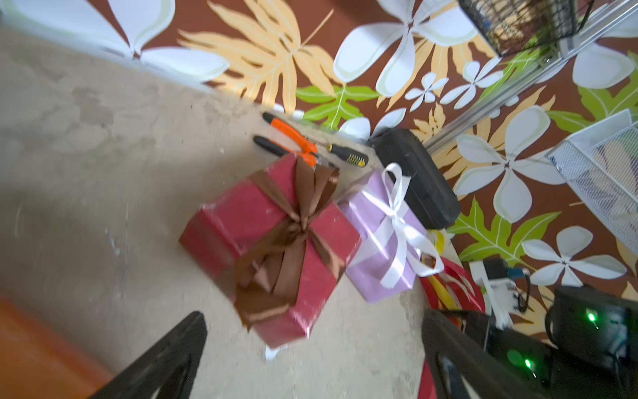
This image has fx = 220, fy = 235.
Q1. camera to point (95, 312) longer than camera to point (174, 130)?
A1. Nope.

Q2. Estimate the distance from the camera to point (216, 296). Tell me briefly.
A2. Point (216, 296) lies at roughly 21.9 cm from the camera.

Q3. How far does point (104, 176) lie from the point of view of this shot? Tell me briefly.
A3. The range from the camera to point (104, 176) is 21.0 cm.

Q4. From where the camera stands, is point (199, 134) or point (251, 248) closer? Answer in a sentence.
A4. Point (199, 134) and point (251, 248) differ in depth, and the closer of them is point (251, 248).

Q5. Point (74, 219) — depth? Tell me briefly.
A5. The distance between the lens and point (74, 219) is 18.4 cm.

